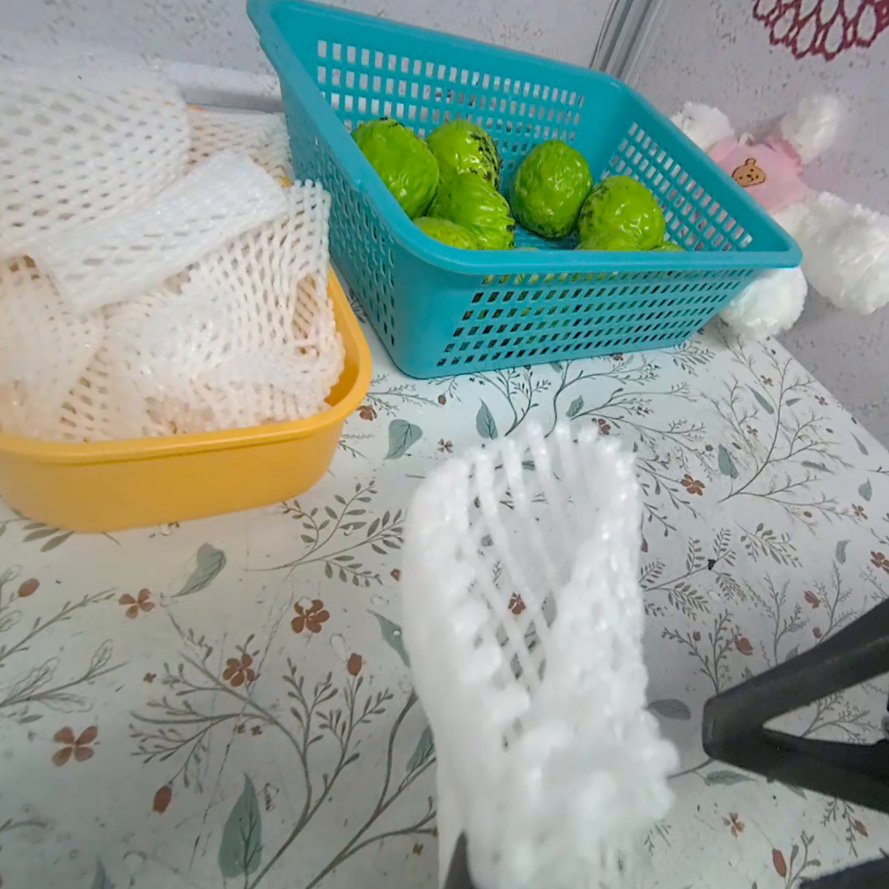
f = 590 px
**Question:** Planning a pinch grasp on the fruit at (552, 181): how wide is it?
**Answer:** 6.1 cm

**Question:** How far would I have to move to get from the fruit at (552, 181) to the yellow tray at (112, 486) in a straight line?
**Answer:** 41.2 cm

